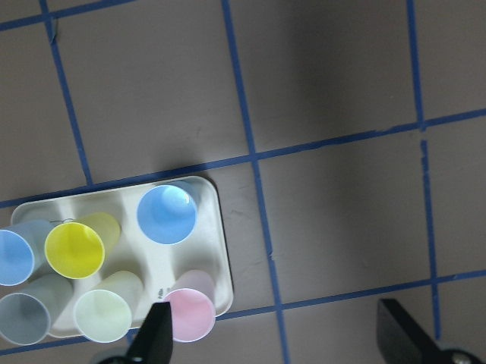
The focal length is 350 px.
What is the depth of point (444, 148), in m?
0.502
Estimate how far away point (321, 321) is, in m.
0.553
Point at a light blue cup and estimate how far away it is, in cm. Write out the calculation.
Position in the image: (168, 208)
Edges: (137, 213), (197, 213)
Apparent span = 197 - 137 = 60 px
Physical span ≈ 8.3 cm
Depth = focal length * physical span / apparent span = 350 * 8.3 / 60 = 48.4 cm
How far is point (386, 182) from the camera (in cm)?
51.2
